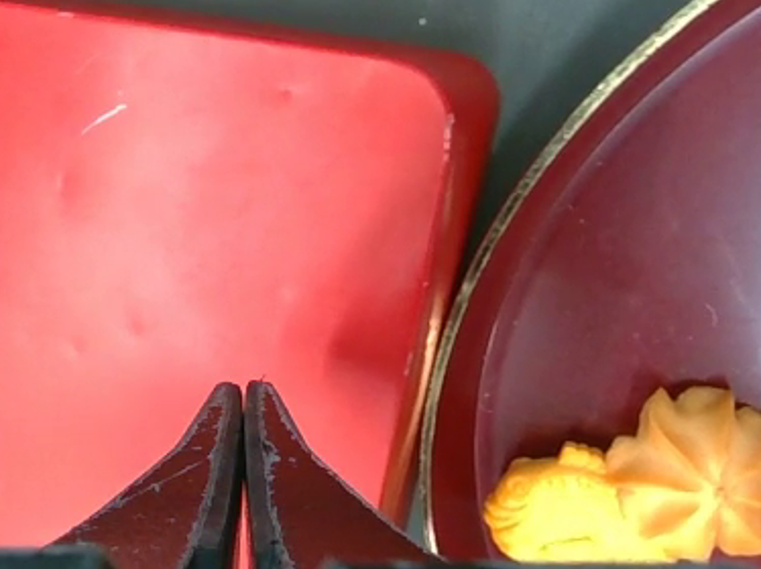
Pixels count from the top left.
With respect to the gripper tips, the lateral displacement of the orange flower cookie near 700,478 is 0.107 metres to the right.
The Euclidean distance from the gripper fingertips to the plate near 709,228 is 0.122 metres.
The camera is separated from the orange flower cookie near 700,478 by 0.187 metres.
